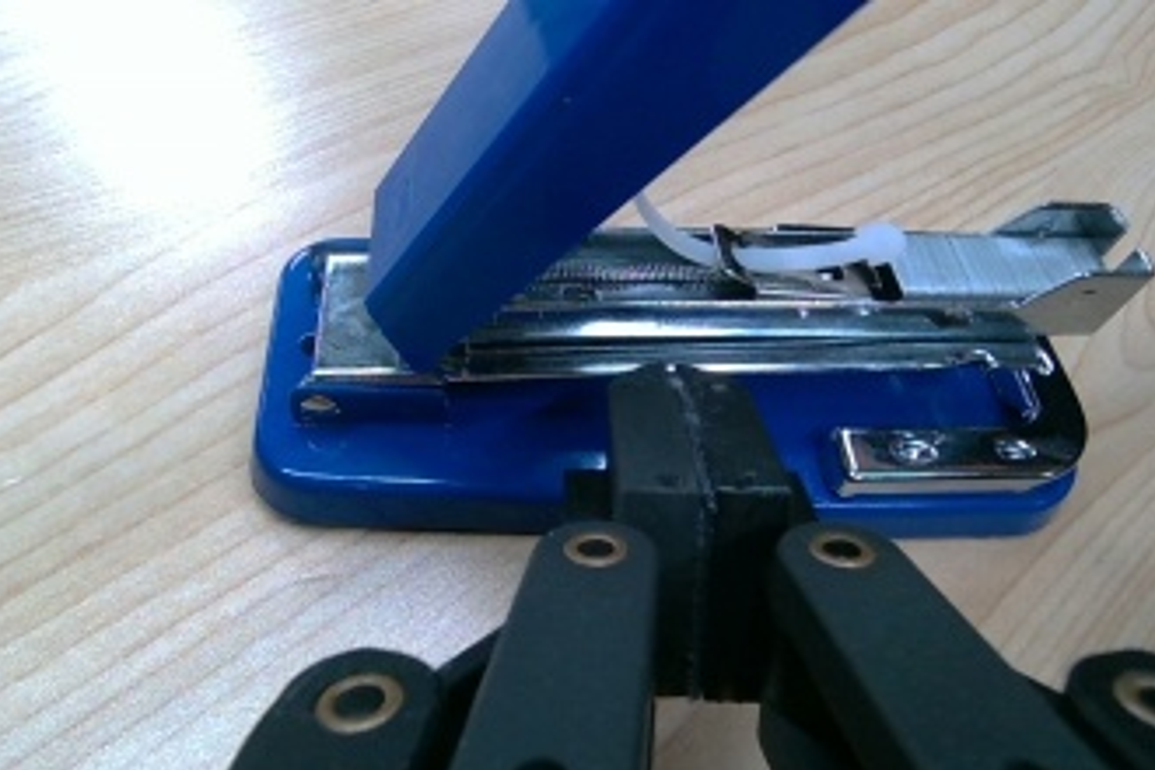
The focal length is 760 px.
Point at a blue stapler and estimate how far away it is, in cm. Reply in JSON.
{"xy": [463, 323], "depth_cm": 9.2}
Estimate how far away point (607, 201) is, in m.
0.079
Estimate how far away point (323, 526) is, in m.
0.110
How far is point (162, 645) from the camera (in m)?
0.098
